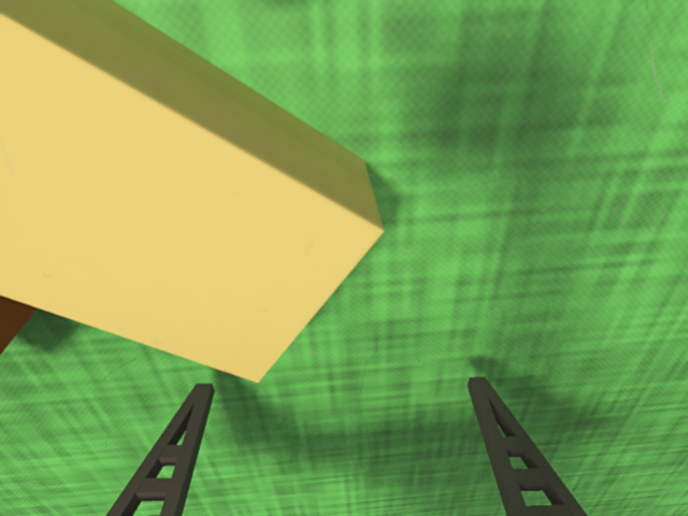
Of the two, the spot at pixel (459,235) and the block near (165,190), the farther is the spot at pixel (459,235).
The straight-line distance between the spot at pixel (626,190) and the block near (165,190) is 4 inches.
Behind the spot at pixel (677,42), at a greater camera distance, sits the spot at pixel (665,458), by 4 inches.
